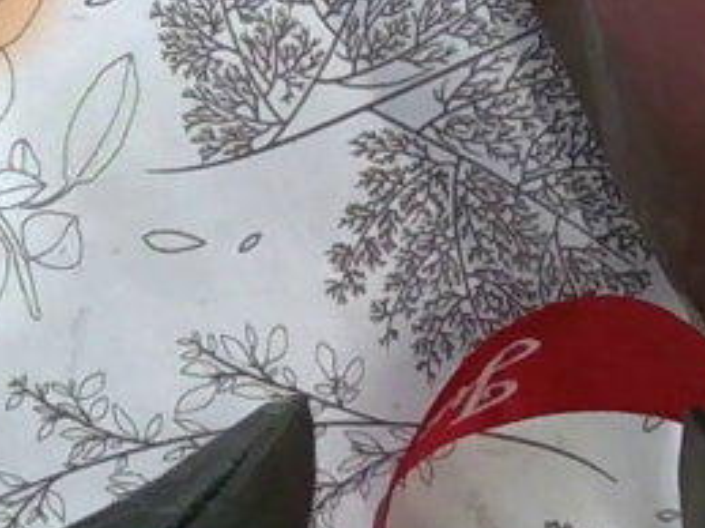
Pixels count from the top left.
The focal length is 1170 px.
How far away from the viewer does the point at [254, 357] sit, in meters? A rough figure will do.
0.17m.
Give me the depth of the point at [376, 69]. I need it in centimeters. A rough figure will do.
17cm from the camera.
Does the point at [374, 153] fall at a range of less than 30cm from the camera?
yep
